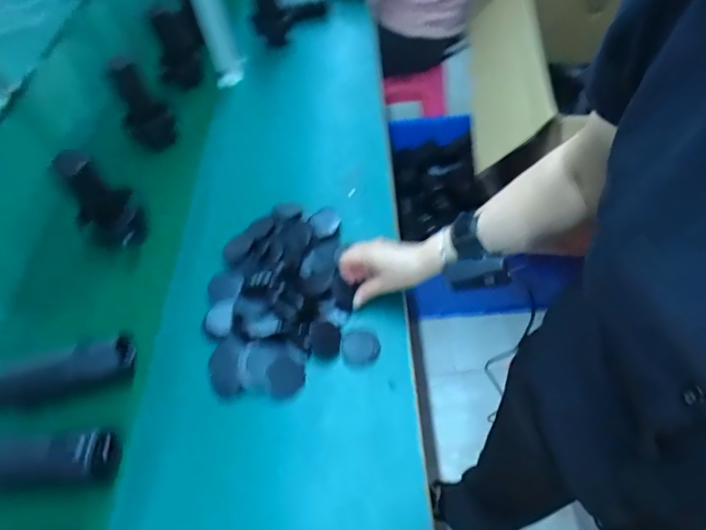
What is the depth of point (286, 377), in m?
0.572
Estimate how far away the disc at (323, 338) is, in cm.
58.7
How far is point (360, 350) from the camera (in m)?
0.591
